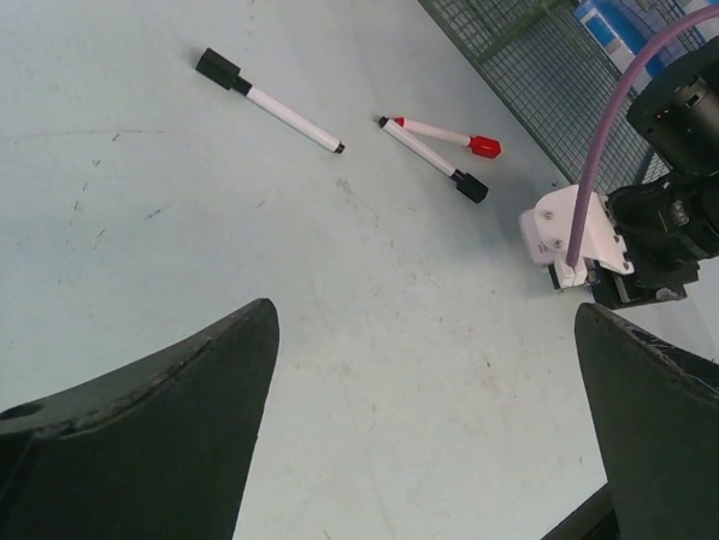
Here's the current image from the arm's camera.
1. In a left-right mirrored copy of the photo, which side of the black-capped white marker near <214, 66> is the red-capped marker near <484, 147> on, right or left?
Left.
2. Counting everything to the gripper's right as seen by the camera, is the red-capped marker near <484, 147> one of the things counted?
Yes.
